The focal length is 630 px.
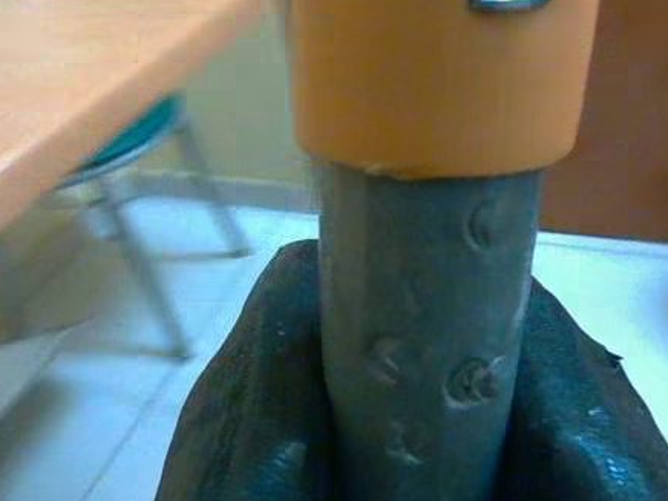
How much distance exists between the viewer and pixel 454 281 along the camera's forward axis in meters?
0.059

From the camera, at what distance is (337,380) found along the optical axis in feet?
0.203

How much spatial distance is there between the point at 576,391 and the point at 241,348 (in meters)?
0.035

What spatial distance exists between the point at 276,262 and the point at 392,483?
0.104 feet

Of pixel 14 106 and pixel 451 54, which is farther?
pixel 14 106

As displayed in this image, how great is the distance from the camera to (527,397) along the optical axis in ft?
0.206

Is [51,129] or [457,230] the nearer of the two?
[457,230]

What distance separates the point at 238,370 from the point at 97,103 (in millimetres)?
307

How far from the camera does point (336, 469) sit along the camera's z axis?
0.065m

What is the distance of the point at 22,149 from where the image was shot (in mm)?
295

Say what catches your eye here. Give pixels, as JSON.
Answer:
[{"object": "grey broom handle", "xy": [419, 374]}]

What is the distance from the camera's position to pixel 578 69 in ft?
0.196

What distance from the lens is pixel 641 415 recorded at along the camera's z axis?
6.3cm

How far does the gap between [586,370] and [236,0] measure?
44.6 cm

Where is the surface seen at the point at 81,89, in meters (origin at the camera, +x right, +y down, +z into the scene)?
(-0.136, -0.087, 0.336)

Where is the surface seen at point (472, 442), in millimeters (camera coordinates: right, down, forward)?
(14, 19, 61)

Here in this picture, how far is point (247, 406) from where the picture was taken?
0.202ft
